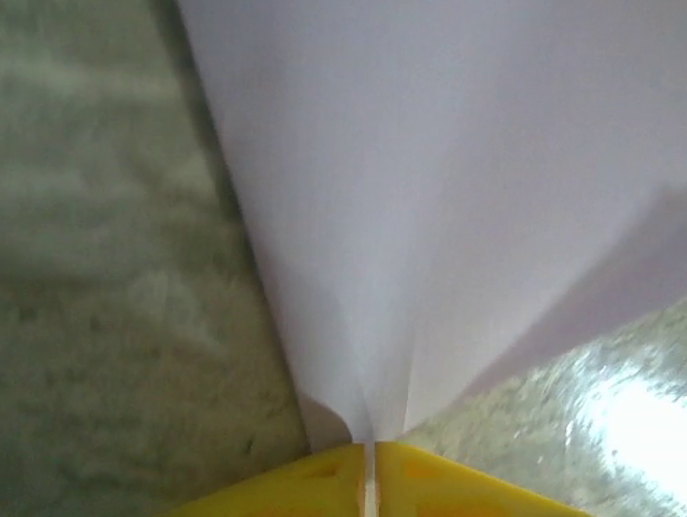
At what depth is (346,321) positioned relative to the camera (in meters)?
0.079

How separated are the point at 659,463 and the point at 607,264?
8.7 cm

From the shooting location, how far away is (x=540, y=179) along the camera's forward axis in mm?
87

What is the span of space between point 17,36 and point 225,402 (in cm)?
4.9

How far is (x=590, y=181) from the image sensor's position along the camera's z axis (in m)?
0.093

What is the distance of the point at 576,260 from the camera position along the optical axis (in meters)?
0.099

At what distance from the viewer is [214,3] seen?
2.17 inches

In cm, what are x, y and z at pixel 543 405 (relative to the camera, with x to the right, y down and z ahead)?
(4.2, 3.1, 11.2)

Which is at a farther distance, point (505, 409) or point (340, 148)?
point (505, 409)

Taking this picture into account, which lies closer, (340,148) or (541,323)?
(340,148)

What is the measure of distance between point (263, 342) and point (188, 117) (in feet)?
0.102

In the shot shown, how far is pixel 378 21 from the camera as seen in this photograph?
0.212 ft

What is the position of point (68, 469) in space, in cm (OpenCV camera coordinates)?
(-3.4, 2.6, 6.7)

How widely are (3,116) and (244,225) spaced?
2.6 centimetres

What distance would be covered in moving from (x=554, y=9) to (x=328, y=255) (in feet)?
0.154

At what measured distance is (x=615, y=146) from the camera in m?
0.092

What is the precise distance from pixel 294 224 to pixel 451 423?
0.053m

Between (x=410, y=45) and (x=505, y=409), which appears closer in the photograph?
(x=410, y=45)

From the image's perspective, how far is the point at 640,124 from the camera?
9.3cm

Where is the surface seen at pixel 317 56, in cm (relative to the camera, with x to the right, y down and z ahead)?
(-0.3, -2.3, 6.3)

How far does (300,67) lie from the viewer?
6.2 cm
